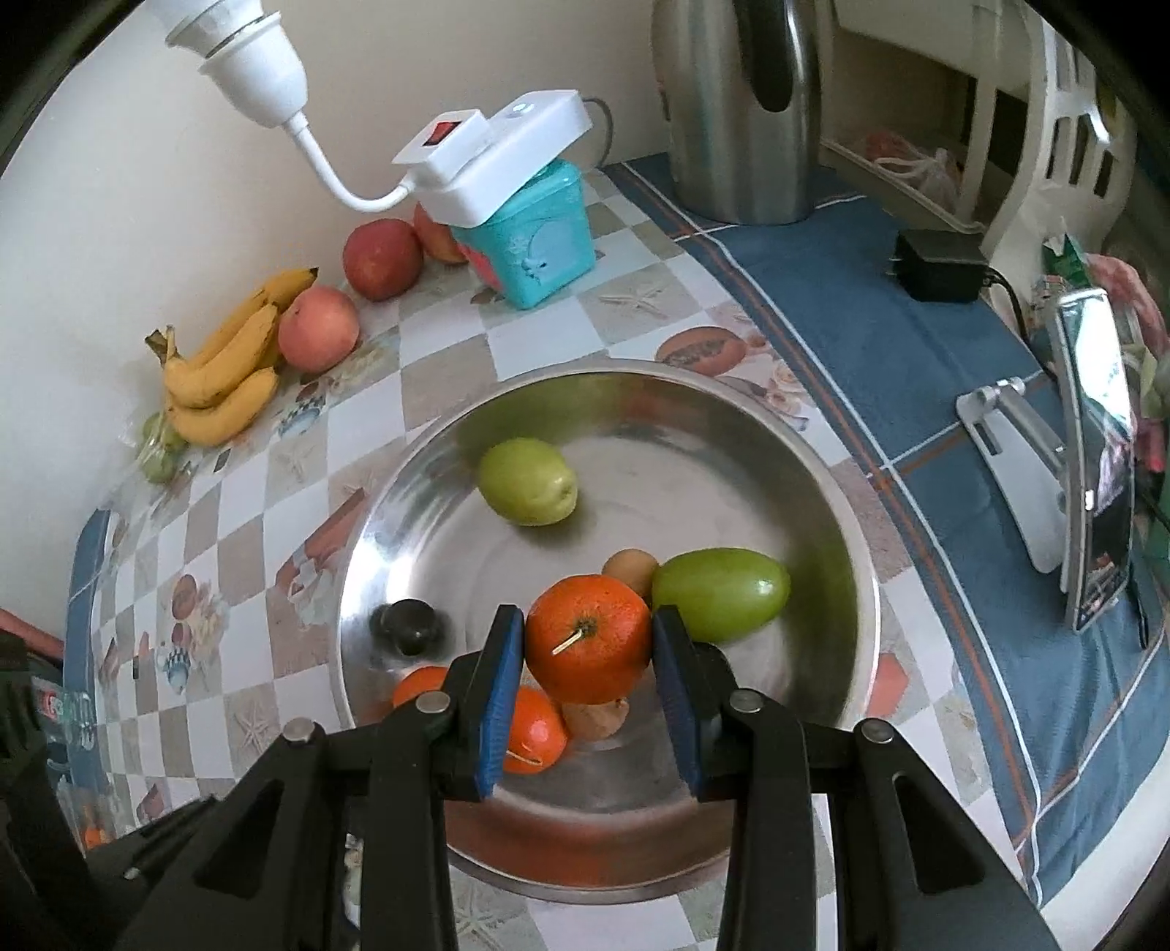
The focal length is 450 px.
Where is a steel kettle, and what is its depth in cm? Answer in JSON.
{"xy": [753, 173], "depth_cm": 25.4}
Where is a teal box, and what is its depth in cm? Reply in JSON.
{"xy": [534, 246], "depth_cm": 24.3}
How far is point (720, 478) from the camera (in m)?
0.198
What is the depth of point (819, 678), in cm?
14.5
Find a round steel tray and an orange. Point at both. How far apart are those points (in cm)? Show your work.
Round steel tray: at (680, 464), depth ≈ 20.7 cm
Orange: at (594, 615), depth ≈ 11.2 cm
Offset in the image plane ≈ 6.4 cm
Depth offset = 20.7 - 11.2 = 9.5 cm
Straight-line distance = sqrt(offset in the image plane^2 + depth offset^2) = sqrt(6.4^2 + 9.5^2) = 11.5 cm
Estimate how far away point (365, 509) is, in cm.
20.5
